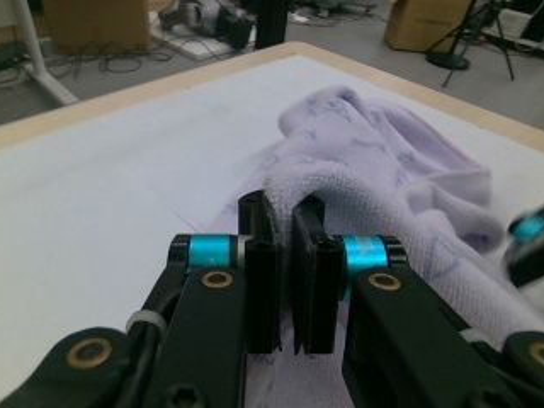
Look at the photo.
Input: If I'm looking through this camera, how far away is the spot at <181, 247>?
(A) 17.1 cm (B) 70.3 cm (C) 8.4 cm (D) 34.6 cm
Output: C
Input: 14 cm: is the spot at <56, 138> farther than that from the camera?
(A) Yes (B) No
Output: A
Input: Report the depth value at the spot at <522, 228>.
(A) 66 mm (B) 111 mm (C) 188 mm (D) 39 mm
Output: C
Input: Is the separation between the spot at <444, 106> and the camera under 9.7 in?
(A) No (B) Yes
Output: A
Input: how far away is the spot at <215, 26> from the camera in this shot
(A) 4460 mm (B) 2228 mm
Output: B
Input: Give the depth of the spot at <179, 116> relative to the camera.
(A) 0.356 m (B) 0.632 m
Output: A
